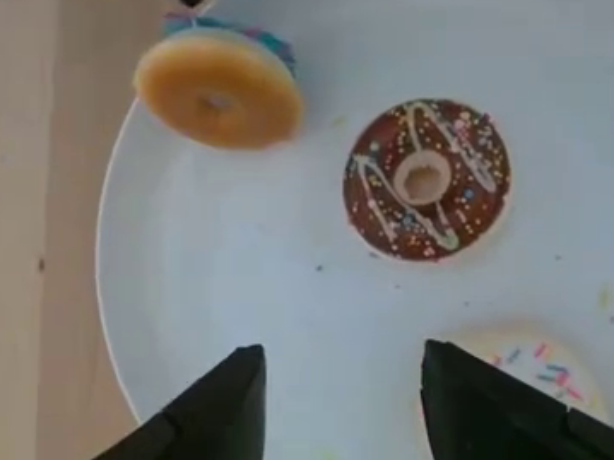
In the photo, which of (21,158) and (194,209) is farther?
(21,158)

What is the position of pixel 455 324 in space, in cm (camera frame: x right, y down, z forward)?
(4.5, 2.9, 16.9)

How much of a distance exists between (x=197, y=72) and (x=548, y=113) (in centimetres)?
10.1

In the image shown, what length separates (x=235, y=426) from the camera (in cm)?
7.3

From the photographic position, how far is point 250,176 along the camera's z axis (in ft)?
0.624

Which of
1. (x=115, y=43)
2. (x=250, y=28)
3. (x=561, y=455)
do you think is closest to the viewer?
(x=561, y=455)

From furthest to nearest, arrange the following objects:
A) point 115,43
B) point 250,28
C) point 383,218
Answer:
point 115,43 > point 250,28 > point 383,218

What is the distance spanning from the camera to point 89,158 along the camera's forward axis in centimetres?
21.4

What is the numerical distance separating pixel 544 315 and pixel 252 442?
0.360 ft

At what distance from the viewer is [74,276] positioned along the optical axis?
0.215 metres

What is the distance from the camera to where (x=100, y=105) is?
0.701 feet

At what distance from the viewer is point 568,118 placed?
0.163 meters

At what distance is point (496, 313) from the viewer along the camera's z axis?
16.6 centimetres

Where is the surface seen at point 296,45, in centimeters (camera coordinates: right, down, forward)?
(-0.4, -6.1, 18.5)

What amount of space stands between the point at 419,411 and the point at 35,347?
0.507 feet

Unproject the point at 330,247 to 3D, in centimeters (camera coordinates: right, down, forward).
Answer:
(0.8, 0.6, 18.2)

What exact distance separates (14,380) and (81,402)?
0.034 metres

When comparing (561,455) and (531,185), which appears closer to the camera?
(561,455)

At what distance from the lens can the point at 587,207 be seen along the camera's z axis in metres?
0.161

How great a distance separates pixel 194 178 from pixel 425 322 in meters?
0.092

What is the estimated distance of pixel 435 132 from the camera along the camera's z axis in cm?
15.6

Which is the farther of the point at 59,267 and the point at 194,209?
the point at 59,267

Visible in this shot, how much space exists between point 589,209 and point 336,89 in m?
0.084
